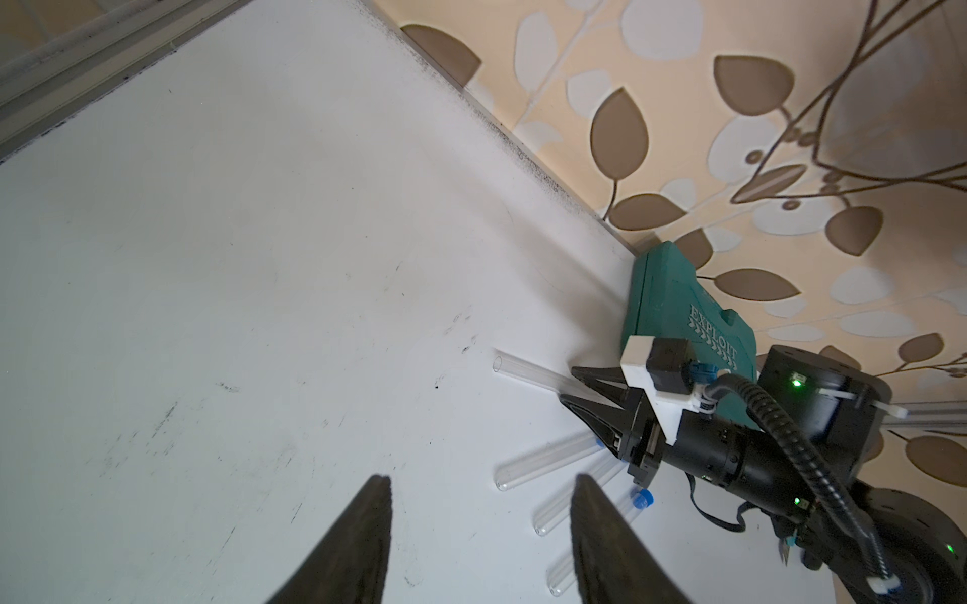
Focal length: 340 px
For alignment with the blue stopper seen at <642, 500>, the direction of travel is right.
The gripper's vertical error to the blue stopper seen at <642, 500>, expressed in its own frame, is 27.0 cm down.
The axial distance from the jaws to the blue stopper seen at <642, 500> is 18.1 cm.
